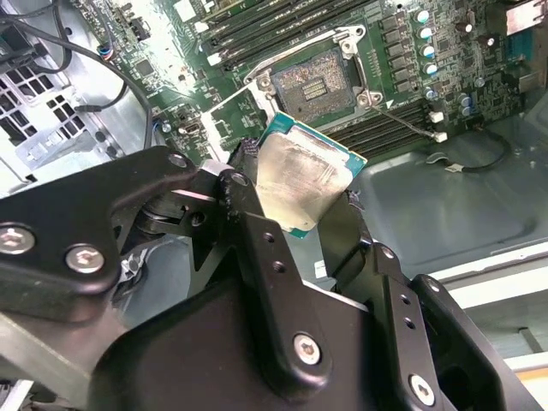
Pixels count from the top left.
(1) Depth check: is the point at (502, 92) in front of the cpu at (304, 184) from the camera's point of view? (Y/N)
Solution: N
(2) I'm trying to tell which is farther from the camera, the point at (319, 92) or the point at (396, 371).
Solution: The point at (319, 92)
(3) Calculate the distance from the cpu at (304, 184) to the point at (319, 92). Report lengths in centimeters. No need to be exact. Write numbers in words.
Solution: Sixteen centimetres
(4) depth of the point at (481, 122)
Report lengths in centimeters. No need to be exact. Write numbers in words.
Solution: Thirty centimetres
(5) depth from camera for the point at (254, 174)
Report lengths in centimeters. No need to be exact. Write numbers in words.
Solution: Thirteen centimetres
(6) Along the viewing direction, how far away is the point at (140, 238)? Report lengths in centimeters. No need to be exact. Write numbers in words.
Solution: Ten centimetres
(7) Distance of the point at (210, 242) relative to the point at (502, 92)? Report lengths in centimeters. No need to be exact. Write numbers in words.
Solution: Thirty centimetres
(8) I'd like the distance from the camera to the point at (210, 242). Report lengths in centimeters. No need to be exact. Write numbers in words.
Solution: Eleven centimetres
